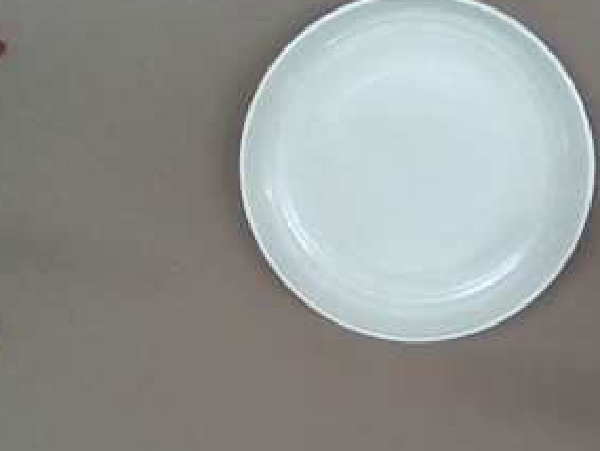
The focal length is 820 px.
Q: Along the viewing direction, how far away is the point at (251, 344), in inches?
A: 20.7 inches
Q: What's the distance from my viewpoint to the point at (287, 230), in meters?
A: 0.489 meters
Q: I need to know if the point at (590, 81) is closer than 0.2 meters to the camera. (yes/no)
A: no
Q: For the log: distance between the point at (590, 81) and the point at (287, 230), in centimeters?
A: 19.6 centimeters
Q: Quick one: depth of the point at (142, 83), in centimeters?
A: 49.6 centimeters
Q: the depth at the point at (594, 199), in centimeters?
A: 46.5 centimeters
